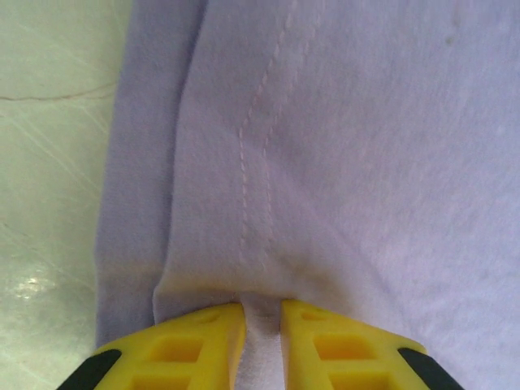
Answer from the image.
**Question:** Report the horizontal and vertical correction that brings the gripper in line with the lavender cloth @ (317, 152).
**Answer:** right 1.5 centimetres; up 4.7 centimetres

